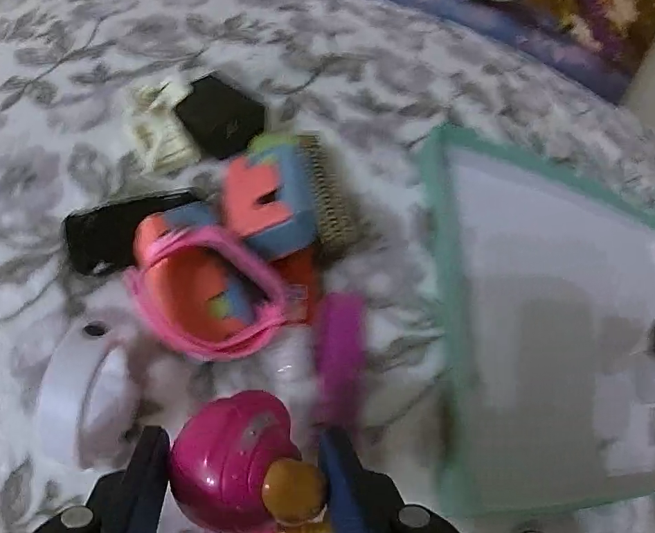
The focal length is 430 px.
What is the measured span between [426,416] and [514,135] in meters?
0.267

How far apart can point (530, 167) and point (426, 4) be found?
26.9 centimetres

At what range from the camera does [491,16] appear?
429 millimetres

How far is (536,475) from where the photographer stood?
20.4cm

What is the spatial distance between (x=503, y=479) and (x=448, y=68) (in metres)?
0.349

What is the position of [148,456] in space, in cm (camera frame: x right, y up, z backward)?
(-4.2, -4.5, -8.8)

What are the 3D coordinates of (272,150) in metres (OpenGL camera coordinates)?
(-0.028, 0.063, -0.226)

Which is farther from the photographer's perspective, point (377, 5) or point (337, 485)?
point (377, 5)

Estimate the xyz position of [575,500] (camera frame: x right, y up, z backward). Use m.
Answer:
(0.164, -0.132, -0.204)

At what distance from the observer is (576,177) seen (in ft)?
0.984

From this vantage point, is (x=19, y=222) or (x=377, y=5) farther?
(x=377, y=5)

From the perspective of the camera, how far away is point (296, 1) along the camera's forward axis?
379 mm

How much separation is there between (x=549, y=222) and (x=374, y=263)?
163 mm

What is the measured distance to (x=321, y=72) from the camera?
1.042 ft

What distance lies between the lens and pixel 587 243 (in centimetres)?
30.5

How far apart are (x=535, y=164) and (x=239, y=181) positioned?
0.735 feet

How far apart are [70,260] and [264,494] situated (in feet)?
0.502

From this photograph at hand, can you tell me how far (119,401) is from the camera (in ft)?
0.521

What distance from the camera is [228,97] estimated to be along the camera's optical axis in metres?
0.243

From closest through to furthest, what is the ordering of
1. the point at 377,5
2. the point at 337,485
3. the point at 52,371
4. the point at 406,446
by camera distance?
the point at 337,485 < the point at 52,371 < the point at 406,446 < the point at 377,5

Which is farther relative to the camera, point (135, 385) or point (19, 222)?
point (19, 222)

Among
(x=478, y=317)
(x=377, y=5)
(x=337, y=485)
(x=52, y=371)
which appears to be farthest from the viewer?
(x=377, y=5)

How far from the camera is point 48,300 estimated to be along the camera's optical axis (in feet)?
0.601
